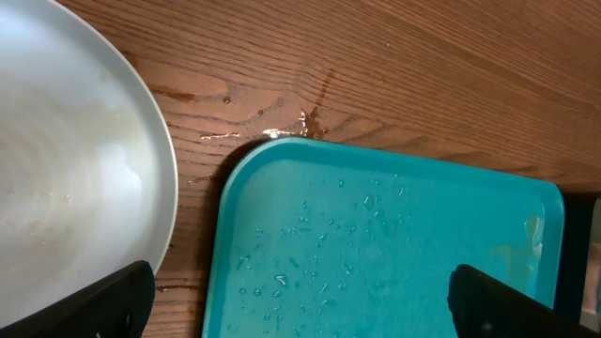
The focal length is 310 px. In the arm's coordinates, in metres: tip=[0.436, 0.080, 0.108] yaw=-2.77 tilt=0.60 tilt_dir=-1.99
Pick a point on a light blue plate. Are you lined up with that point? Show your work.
Light blue plate: at (353, 223)
Where the gripper would land if lowered straight down: (225, 214)
Gap right in the image ≈ 0.104 m
Gap up in the image ≈ -0.017 m
Image right, in the arm's axes = (cos(yaw), sin(yaw)) = (cos(-2.77), sin(-2.77)) = (-0.932, -0.363)
Image up, in the arm's axes = (-sin(yaw), cos(yaw)) = (0.363, -0.932)
Move = gap right · image right + gap up · image up = 0.104 · (-0.932, -0.363) + (-0.017) · (0.363, -0.932) = (-0.103, -0.022) m
Target = tip + move = (0.436, 0.080) + (-0.103, -0.022) = (0.333, 0.058) m
Length of the move = √((-0.103)² + (-0.022)²) = 0.105 m
Lined up (within 0.02 m)? 0.105 ≥ 0.02, so no
